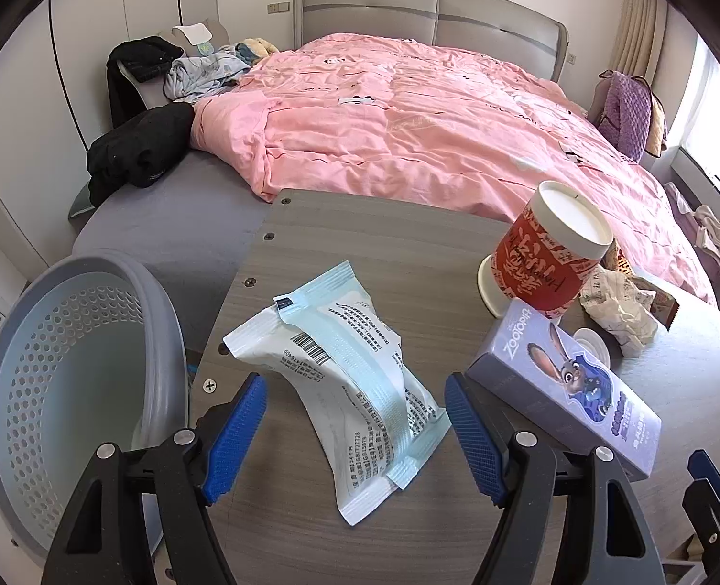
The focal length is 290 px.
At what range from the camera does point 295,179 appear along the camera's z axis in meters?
0.420

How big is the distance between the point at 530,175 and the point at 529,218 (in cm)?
40.4

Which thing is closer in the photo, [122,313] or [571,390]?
[571,390]

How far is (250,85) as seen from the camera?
2.717 ft

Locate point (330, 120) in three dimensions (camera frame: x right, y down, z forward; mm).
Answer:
(-60, -357, 531)

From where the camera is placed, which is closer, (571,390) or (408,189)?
(571,390)

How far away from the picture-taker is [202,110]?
49.6 cm

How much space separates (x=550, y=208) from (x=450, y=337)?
93mm

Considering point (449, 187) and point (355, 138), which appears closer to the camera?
point (449, 187)

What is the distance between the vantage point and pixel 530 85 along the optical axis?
1135 mm

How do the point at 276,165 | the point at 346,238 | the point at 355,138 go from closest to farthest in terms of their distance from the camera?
1. the point at 346,238
2. the point at 276,165
3. the point at 355,138

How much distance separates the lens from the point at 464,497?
11.5 cm

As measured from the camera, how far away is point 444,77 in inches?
34.27

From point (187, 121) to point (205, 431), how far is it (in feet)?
2.303

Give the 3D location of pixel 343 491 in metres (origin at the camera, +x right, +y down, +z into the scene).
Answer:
(-0.008, 0.091, 0.113)

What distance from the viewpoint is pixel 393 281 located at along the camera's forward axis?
18.9 cm

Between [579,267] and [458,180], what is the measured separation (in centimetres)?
32.7

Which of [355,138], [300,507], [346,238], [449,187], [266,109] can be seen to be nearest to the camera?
[300,507]

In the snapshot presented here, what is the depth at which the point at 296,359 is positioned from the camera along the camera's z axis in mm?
115

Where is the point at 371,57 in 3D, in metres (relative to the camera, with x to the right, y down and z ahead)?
(0.058, -1.132, 1.075)

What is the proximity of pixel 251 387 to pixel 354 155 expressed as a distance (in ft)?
1.531

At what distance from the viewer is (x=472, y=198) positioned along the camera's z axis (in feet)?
1.276
